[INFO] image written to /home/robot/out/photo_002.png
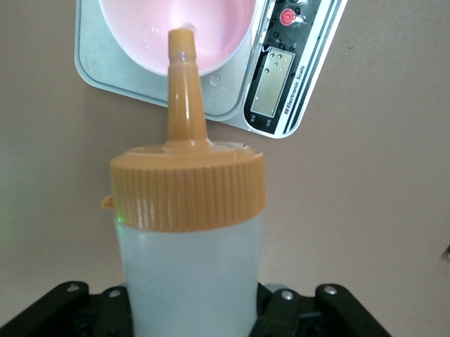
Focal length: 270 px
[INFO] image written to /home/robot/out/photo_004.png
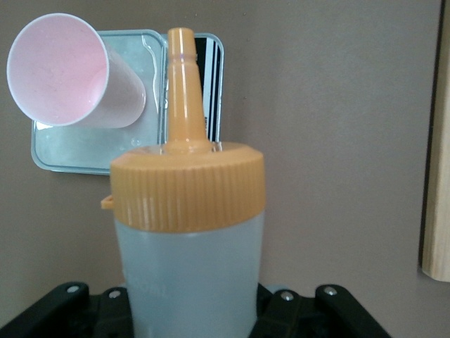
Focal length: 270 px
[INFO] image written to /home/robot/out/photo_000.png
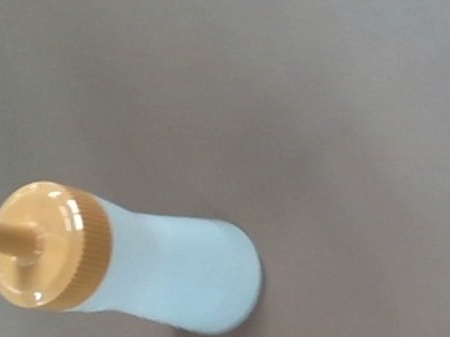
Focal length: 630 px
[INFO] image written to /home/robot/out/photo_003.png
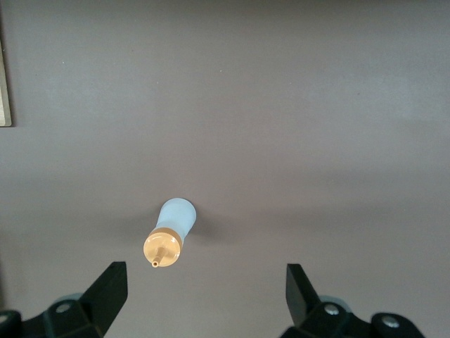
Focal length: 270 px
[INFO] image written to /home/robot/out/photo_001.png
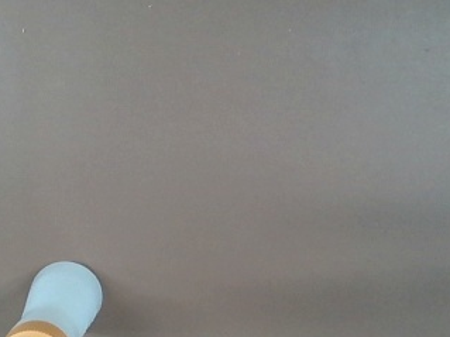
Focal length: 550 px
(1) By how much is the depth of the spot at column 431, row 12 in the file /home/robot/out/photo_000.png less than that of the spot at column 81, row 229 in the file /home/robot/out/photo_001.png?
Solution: 149 millimetres
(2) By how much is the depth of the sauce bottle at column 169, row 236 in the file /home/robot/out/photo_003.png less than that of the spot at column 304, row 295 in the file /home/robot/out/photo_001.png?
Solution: 160 millimetres
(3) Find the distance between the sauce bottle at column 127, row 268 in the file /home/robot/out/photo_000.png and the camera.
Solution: about 260 millimetres
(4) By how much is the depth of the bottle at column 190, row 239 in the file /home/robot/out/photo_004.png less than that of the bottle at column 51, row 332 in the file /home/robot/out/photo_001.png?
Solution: 301 millimetres
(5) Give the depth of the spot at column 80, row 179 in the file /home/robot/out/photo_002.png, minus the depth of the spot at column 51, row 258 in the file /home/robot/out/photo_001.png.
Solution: -201 millimetres
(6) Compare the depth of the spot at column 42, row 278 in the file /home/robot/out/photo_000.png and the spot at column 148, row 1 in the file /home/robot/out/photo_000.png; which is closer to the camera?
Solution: the spot at column 42, row 278 in the file /home/robot/out/photo_000.png
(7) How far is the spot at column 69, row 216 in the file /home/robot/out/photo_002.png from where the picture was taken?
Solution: about 334 millimetres
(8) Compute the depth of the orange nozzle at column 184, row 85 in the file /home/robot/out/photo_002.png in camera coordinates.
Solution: about 155 millimetres
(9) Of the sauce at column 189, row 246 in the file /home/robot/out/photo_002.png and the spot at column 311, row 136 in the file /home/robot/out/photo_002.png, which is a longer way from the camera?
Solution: the spot at column 311, row 136 in the file /home/robot/out/photo_002.png
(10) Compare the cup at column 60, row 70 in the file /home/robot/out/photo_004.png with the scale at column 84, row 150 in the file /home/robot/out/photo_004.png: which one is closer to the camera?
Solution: the cup
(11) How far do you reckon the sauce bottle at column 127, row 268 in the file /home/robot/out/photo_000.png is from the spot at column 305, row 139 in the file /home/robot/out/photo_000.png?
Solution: about 160 millimetres
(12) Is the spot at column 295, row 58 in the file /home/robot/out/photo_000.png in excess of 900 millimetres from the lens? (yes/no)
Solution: no
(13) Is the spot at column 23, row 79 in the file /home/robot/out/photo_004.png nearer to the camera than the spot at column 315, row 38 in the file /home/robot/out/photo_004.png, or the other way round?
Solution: the spot at column 23, row 79 in the file /home/robot/out/photo_004.png
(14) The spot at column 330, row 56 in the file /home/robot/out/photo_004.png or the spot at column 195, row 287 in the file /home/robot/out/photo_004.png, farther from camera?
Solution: the spot at column 330, row 56 in the file /home/robot/out/photo_004.png
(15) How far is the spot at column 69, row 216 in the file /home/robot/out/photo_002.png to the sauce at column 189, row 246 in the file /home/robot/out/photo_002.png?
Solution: about 322 millimetres
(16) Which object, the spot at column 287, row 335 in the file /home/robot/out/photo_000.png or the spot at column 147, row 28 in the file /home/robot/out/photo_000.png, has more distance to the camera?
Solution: the spot at column 147, row 28 in the file /home/robot/out/photo_000.png
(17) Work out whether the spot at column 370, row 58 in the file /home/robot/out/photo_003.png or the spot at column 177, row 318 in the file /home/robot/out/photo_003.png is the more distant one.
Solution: the spot at column 177, row 318 in the file /home/robot/out/photo_003.png
